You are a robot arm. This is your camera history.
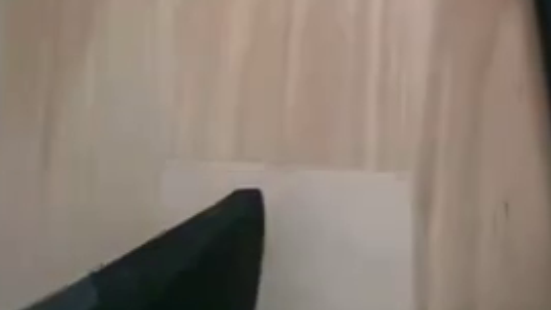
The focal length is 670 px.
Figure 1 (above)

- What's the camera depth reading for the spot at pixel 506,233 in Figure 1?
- 11.8 cm
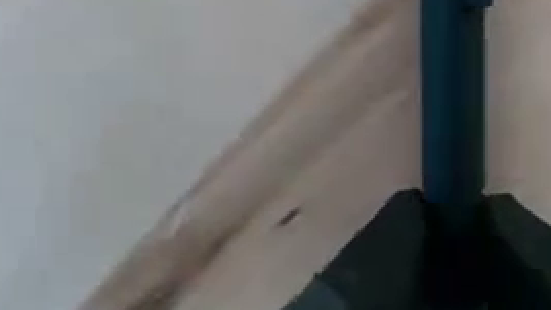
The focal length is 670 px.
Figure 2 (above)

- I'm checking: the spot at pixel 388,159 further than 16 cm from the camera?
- no
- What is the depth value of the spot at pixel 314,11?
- 10.2 cm
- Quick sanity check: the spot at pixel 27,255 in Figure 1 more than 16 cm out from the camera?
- no
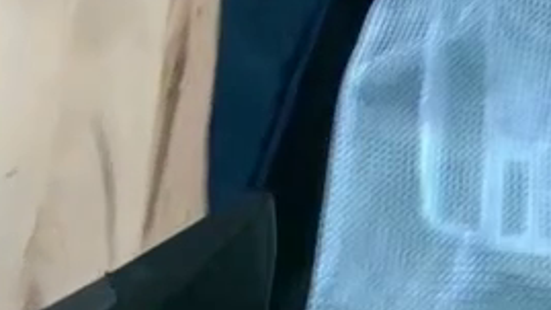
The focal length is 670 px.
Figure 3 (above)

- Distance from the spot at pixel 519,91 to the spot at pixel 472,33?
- 2.8 cm
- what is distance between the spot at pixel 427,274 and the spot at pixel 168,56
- 17.3 cm
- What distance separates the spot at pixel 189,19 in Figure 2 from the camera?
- 10.7 cm
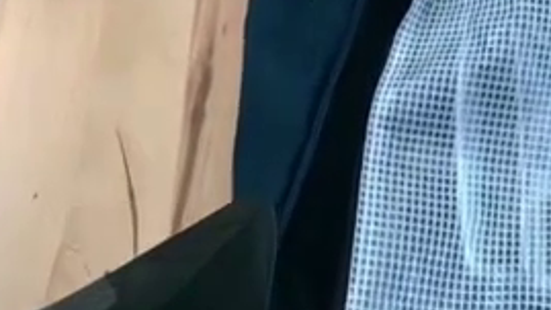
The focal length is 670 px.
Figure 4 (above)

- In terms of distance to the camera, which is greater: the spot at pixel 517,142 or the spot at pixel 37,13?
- the spot at pixel 37,13
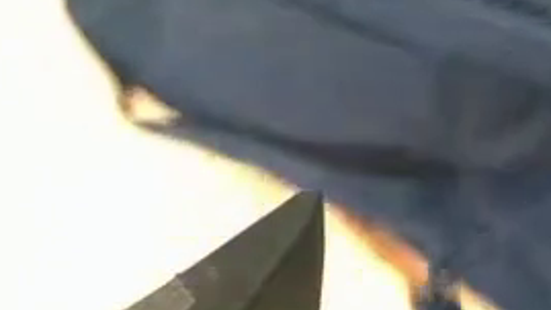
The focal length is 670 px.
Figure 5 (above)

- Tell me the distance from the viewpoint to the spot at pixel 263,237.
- 8.9 cm
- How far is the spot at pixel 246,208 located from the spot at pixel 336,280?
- 3.8 cm
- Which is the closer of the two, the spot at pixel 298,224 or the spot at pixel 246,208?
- the spot at pixel 298,224
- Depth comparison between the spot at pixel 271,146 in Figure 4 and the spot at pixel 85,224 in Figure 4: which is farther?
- the spot at pixel 85,224 in Figure 4
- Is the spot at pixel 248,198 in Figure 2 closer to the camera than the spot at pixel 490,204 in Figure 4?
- yes
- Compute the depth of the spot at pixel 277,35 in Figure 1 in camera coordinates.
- 12.3 cm
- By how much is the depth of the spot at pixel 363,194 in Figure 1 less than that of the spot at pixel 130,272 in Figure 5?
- 10.2 cm
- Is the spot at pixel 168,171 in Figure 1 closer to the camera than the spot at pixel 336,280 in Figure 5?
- yes
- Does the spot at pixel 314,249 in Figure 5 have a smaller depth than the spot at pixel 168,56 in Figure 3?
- yes
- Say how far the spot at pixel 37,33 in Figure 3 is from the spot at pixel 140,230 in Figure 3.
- 11.0 cm
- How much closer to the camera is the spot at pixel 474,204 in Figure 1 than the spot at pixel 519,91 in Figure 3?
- 11.5 cm
